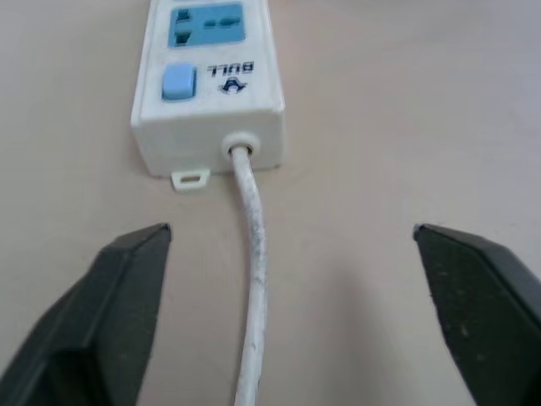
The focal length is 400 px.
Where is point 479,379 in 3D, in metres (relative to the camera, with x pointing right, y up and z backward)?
(0.040, -0.034, -0.075)

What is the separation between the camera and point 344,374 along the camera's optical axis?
0.382ft

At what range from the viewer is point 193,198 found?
15.5cm

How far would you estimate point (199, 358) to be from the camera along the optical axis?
11.7 cm

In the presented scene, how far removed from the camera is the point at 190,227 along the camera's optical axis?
14.7 cm

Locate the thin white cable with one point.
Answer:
(251,296)

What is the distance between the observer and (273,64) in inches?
6.07

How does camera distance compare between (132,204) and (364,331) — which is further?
(132,204)

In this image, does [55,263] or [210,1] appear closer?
[55,263]

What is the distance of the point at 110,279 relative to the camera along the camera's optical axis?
0.066 m

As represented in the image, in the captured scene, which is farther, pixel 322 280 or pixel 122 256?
pixel 322 280

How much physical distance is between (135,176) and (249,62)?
2.58 inches

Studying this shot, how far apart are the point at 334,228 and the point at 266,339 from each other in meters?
0.047

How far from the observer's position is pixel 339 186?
15.7cm

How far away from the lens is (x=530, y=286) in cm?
6.7

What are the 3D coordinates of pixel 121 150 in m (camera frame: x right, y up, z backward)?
(-0.066, 0.023, -0.171)

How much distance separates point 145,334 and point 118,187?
0.096 meters

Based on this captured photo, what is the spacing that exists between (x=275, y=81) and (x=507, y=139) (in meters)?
0.106
